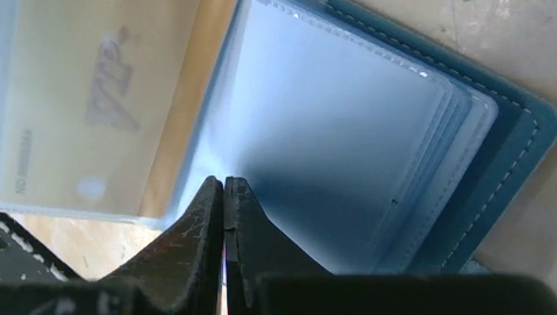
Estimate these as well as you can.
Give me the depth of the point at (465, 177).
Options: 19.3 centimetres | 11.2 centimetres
11.2 centimetres

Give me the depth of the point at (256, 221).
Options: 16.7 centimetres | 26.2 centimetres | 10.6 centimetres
10.6 centimetres

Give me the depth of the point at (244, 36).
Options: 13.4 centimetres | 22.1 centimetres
13.4 centimetres

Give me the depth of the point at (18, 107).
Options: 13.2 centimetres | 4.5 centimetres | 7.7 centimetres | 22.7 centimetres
13.2 centimetres

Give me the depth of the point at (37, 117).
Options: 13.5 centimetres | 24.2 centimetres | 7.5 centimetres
13.5 centimetres

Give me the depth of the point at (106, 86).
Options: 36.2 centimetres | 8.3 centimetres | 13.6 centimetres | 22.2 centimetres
13.6 centimetres

